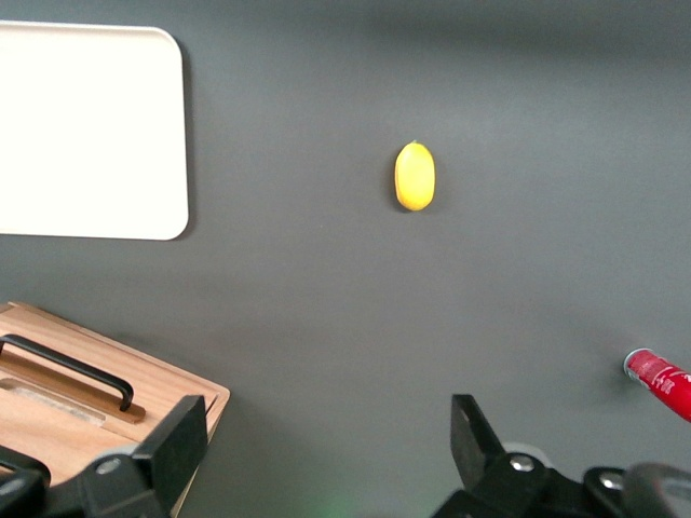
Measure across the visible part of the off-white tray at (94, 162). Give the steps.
Actual size ≈ 26.1 cm
Edge pixels: (93, 26), (93, 235)
Size in the image = 235 − 26 = 209 px
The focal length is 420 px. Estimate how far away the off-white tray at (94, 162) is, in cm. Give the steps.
Distance = focal length × actual size / size in the image = 420 × 26.1 / 209 = 52.4 cm
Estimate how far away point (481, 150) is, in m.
0.531
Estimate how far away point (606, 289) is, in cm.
57.5
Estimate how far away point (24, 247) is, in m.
0.559
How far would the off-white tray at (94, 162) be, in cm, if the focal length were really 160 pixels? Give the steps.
Distance = focal length × actual size / size in the image = 160 × 26.1 / 209 = 20.0 cm
